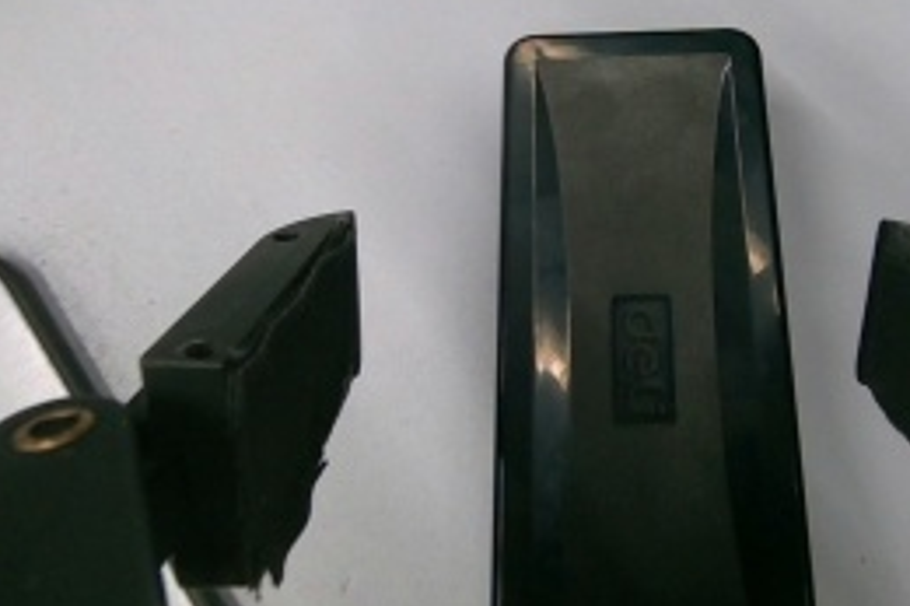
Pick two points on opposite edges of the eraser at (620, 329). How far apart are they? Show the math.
True size ≈ 4.7 cm
Endpoints: (502, 329), (785, 329)
Apparent size = 785 − 502 = 283 px
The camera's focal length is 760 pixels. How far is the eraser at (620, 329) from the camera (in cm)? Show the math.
Depth = focal length × true size ÷ apparent size = 760 × 4.7 ÷ 283 = 12.6 cm
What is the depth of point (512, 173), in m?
0.137
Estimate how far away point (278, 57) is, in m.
0.183
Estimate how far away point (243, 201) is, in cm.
17.1
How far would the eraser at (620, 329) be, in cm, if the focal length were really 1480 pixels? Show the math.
Depth = focal length × true size ÷ apparent size = 1480 × 4.7 ÷ 283 = 24.6 cm
